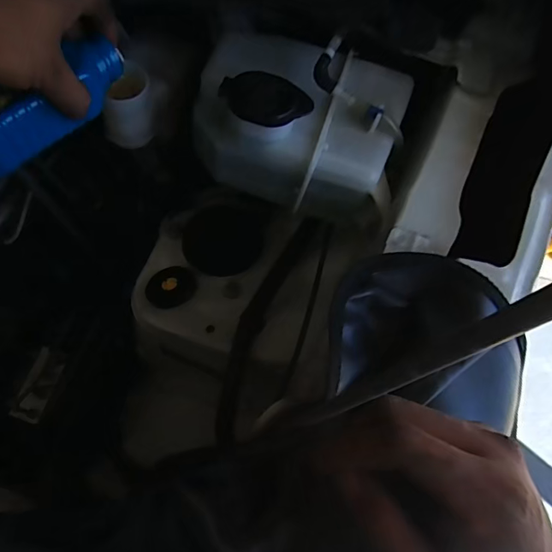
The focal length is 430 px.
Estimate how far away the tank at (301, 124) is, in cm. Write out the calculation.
Edge pixels: (203, 71), (401, 138)
Actual size ~ 17.2 cm
Size in the image = sqrt((401 - 203)**2 + (138 - 71)**2) = 209 px
Distance from the camera = focal length * actual size / size in the image = 430 * 17.2 / 209 = 35.4 cm
